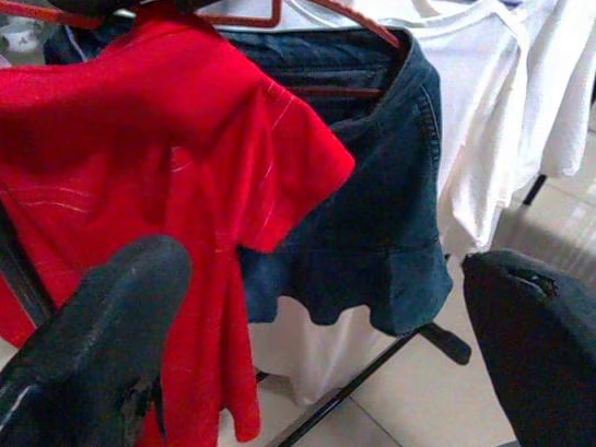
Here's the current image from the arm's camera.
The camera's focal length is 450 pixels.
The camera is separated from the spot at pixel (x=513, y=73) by 17.7 inches.
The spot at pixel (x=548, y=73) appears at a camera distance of 23.5 inches.
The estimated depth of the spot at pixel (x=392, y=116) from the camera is 14.1 inches.
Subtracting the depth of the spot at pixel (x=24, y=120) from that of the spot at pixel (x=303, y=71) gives 4.5 inches.
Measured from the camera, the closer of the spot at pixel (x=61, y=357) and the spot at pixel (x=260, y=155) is the spot at pixel (x=61, y=357).
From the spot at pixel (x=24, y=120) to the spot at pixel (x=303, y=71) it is 8.2 inches.
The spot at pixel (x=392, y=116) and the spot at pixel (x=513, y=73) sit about 7.1 inches from each other.
